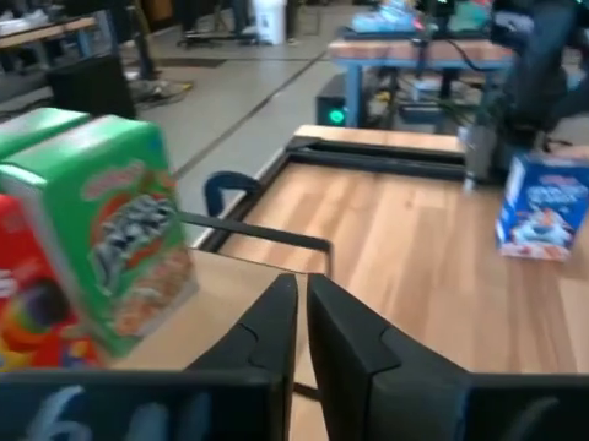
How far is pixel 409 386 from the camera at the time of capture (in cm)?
5.0

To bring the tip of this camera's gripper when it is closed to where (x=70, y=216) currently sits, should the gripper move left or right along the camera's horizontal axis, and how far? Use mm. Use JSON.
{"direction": "left", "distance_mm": 108}

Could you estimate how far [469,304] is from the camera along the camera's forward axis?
0.451m

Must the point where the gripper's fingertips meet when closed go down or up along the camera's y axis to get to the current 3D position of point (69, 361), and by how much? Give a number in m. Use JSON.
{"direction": "down", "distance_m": 0.051}

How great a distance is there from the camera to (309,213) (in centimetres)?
61.9

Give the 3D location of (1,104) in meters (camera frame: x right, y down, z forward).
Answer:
(-2.713, -1.077, 3.489)

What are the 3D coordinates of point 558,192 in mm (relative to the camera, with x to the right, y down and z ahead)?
(291, -30, 454)

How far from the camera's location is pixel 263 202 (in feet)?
2.144

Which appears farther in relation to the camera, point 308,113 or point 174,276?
point 308,113

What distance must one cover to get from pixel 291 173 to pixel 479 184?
0.313 metres

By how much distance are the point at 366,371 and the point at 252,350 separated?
1.8 centimetres

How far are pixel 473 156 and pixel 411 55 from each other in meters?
1.116

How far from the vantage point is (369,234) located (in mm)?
566

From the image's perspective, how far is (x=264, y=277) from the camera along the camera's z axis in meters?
0.283

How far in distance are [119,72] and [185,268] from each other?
3860 mm

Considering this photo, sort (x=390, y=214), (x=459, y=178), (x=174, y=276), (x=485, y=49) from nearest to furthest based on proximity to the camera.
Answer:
(x=174, y=276)
(x=390, y=214)
(x=459, y=178)
(x=485, y=49)

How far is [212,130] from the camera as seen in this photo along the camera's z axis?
3364 millimetres

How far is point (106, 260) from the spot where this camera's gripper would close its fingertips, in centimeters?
13.8

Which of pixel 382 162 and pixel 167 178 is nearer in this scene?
pixel 167 178

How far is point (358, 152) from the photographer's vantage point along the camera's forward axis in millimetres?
772

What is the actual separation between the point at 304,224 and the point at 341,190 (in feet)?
0.378

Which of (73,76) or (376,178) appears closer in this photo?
(376,178)

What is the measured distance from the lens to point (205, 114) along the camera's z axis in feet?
12.242

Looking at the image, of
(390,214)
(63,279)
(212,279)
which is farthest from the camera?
(390,214)

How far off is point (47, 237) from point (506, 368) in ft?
1.303

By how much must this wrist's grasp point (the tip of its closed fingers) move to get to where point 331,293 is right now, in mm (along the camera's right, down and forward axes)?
(5, -3, -18)

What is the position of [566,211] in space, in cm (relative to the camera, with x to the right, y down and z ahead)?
(30.4, -1.0, 46.3)
